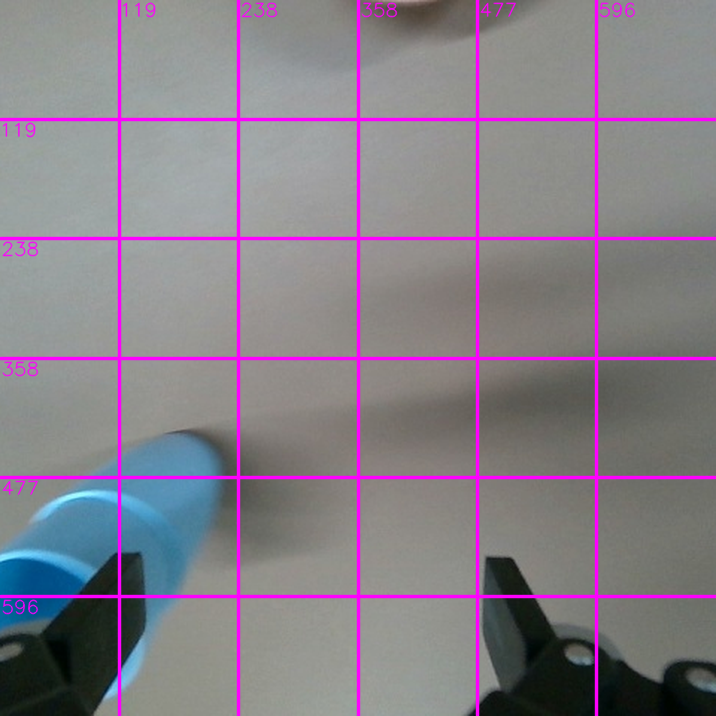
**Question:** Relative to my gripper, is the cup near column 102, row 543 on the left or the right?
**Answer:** Left.

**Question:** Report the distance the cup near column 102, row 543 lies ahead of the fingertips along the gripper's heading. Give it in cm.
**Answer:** 8.4 centimeters.

